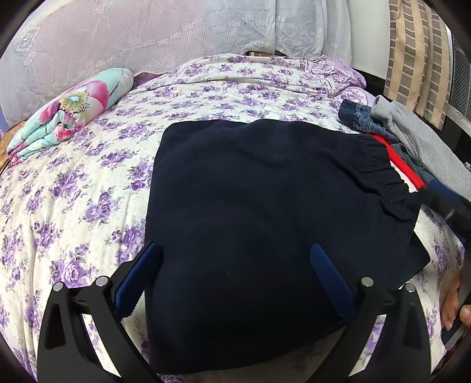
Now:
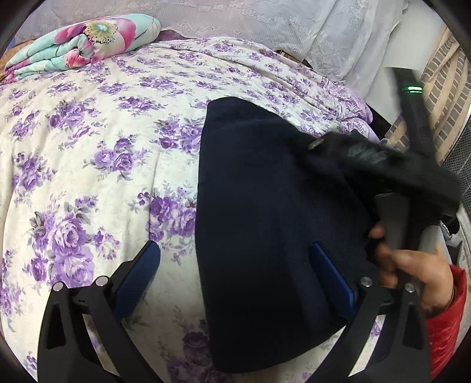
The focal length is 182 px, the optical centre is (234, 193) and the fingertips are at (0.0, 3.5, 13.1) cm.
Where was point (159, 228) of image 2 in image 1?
[127, 252]
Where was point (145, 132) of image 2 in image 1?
[120, 182]
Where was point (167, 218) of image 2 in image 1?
[132, 243]
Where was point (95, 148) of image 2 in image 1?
[85, 206]
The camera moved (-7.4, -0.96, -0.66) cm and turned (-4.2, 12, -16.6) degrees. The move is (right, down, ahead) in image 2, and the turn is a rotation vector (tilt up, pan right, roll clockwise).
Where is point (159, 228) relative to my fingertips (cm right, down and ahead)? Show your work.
In image 1: (127, 252)
Lens distortion: too large to triangulate
Depth ≈ 11.2 cm
Right of the camera ≈ -5.0 cm
Down from the camera ≈ 2.3 cm
Offset = (right, down, depth) − fingertips = (-5.0, 2.3, 11.2) − (0.0, 3.5, 13.1) = (-5.0, -1.2, -1.9) cm
Is that point where the fingertips would close? maybe
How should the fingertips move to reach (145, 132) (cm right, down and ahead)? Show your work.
In image 1: (120, 182)
Lens distortion: too large to triangulate
Depth ≈ 16.4 cm
Right of the camera ≈ -9.2 cm
Down from the camera ≈ -6.3 cm
Offset = (right, down, depth) − fingertips = (-9.2, -6.3, 16.4) − (0.0, 3.5, 13.1) = (-9.2, -9.8, 3.3) cm
Is that point where the fingertips would close? no
